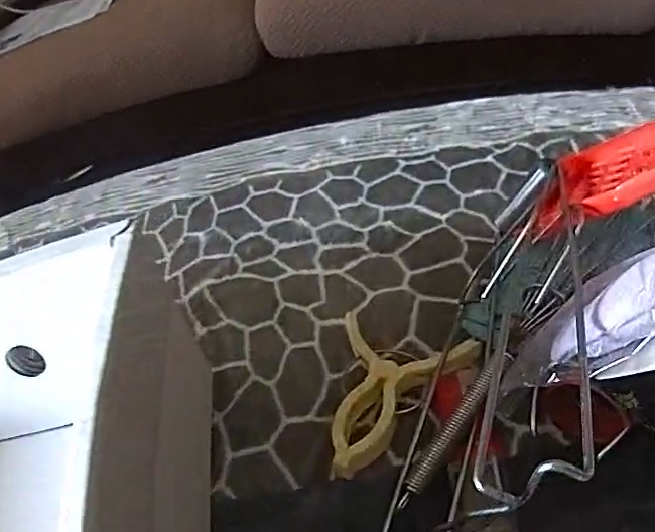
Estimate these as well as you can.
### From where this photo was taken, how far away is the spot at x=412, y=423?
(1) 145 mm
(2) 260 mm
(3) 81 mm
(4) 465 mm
2

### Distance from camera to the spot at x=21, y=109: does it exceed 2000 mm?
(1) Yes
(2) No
2

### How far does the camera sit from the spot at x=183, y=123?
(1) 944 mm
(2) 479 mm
1

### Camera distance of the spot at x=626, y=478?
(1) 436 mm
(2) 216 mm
2

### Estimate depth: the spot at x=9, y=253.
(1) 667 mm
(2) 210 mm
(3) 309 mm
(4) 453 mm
4

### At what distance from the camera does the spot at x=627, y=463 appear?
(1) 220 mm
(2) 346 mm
1

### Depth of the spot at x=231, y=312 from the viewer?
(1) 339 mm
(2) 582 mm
1

